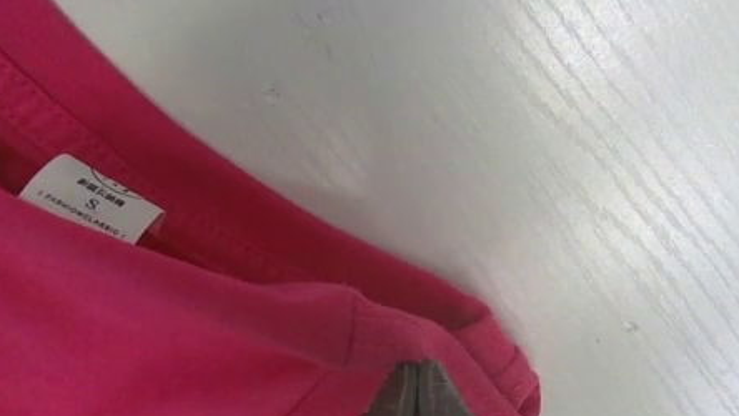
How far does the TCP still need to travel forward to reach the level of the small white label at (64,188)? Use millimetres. approximately 34mm
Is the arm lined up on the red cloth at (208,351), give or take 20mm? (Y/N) N
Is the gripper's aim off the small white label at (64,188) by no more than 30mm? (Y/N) N
